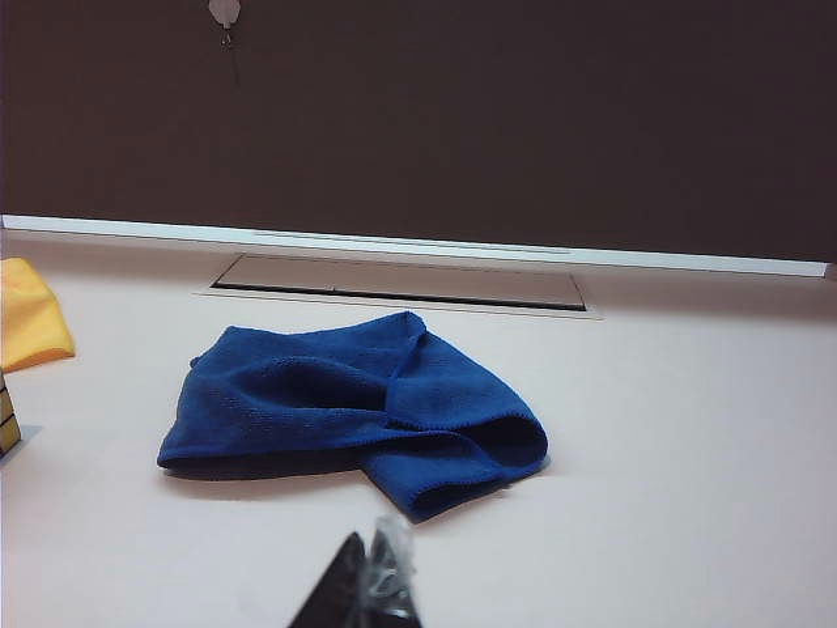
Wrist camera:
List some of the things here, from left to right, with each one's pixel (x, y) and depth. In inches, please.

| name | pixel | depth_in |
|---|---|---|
| yellow black block | [9, 429] | 14.1 |
| yellow cloth | [34, 331] | 19.1 |
| blue cloth | [390, 399] | 14.7 |

